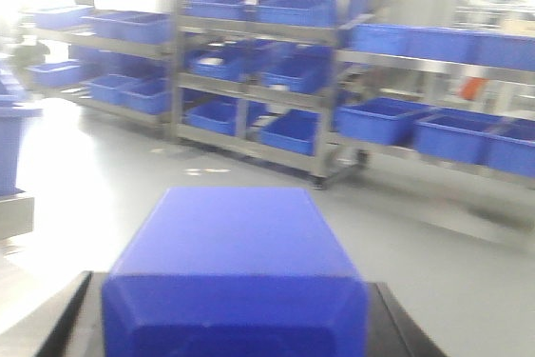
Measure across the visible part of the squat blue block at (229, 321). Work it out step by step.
True span: about 4.6 cm
Edges: (103, 321), (367, 321)
Apparent span = 367 - 103 = 264 px
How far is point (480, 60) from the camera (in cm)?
257.4
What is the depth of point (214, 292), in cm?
8.0
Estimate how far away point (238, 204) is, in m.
0.119
